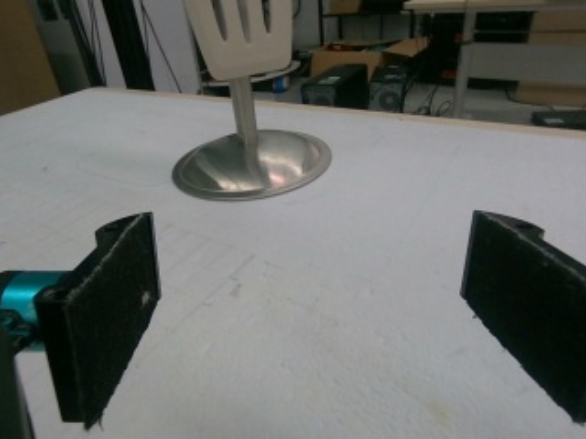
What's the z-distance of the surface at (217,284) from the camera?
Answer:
9.0 in.
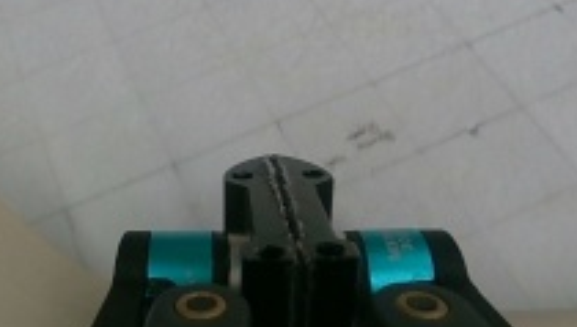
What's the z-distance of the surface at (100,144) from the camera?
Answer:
4.9 in.
